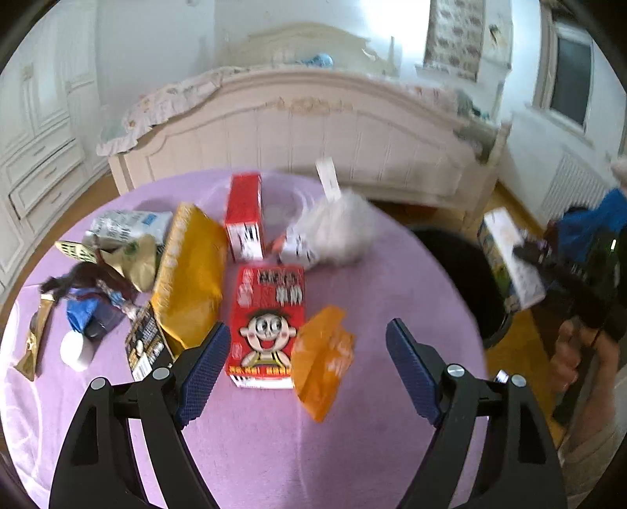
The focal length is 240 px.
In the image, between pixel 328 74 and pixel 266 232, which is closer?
pixel 266 232

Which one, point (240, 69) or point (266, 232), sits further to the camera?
point (240, 69)

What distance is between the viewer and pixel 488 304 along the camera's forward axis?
0.39m

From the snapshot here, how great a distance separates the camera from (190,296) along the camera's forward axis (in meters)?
0.15

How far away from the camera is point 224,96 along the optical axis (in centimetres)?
71.3

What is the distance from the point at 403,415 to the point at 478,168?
4.066 ft

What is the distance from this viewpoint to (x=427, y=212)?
1.24m

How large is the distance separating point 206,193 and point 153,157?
891 millimetres

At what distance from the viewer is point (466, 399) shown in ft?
0.17

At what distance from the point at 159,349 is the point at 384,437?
15.9cm

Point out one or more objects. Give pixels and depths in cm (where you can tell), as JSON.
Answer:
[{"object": "yellow bag", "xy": [192, 282], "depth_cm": 16.0}, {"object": "orange wrapper", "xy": [320, 359]}, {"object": "round tabletop", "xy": [392, 282], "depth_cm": 21.0}]

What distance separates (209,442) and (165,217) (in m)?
0.22

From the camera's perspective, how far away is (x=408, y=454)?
0.362ft

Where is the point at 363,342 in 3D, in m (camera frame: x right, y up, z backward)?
(0.041, -0.060, -0.172)

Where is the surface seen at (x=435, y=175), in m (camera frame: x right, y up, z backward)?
(0.599, 0.406, -0.977)

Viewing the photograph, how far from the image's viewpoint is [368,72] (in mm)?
2097

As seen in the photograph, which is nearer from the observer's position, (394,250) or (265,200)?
(394,250)

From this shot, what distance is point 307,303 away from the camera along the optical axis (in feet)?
0.64
